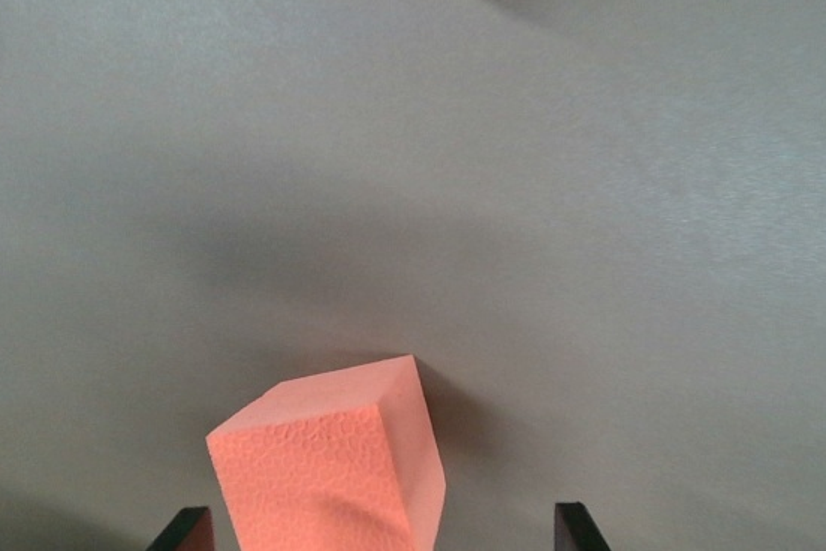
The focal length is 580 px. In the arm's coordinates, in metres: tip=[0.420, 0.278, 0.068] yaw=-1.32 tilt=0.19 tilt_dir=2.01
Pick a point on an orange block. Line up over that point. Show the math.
Orange block: at (328, 497)
Where the gripper would land: (391, 502)
Gap right in the image ~ -0.020 m
Gap up in the image ~ 0.000 m
Image right, in the arm's axes = (cos(yaw), sin(yaw)) = (cos(-1.32), sin(-1.32)) = (0.248, -0.969)
Image up, in the arm's axes = (-sin(yaw), cos(yaw)) = (0.969, 0.248)
Move = gap right * image right + gap up * image up = -0.020 * (0.248, -0.969) + 0.000 * (0.969, 0.248) = (-0.005, 0.019) m
New position = tip + move = (0.420, 0.278) + (-0.005, 0.019) = (0.415, 0.297) m
Length of the move = sqrt((-0.005)**2 + 0.019**2) = 0.01965 m
Lined up already (within 0.02 m)? 0.01965 < 0.02, so yes
